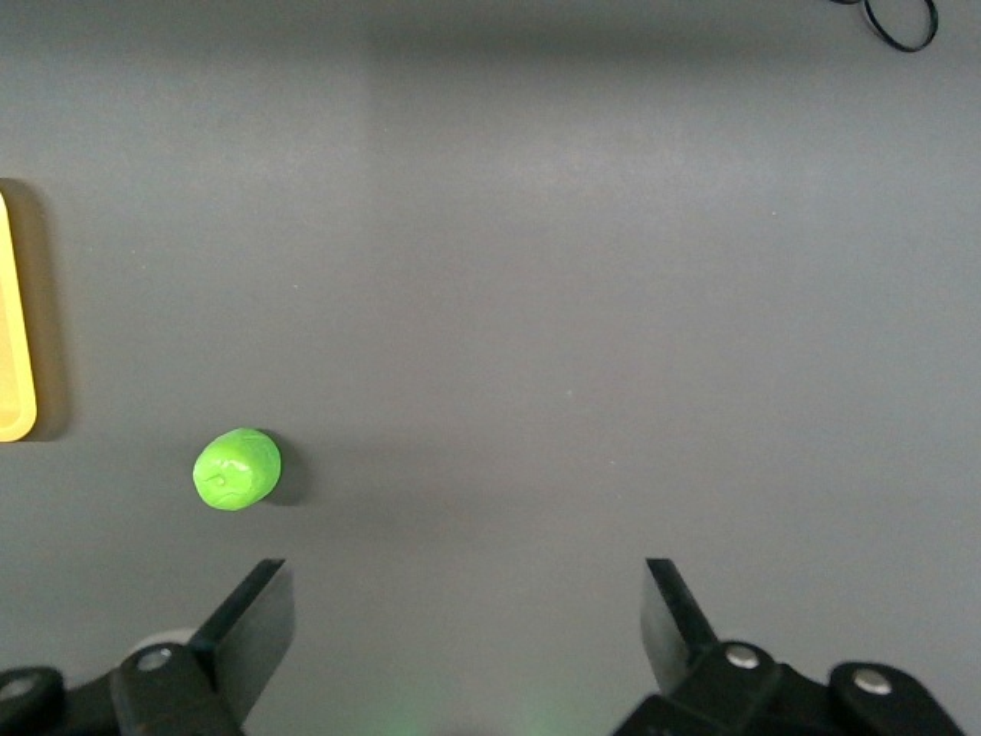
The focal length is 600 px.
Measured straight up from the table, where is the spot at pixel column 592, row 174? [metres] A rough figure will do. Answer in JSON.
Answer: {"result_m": 0.00}
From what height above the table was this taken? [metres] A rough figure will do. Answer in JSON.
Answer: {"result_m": 0.59}
